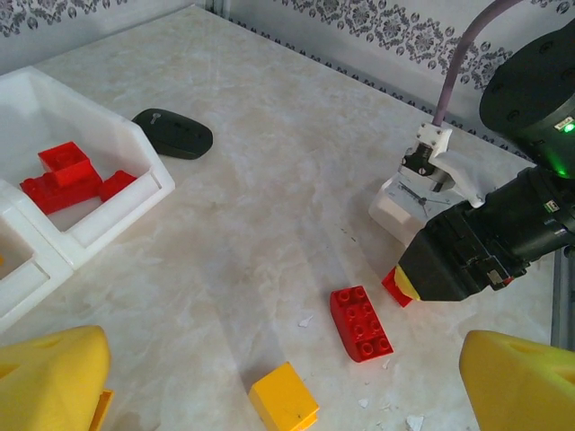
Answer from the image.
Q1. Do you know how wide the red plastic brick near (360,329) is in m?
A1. 0.034m

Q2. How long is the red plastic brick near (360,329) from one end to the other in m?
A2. 0.061m

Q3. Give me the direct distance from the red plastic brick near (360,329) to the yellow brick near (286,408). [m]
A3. 0.091m

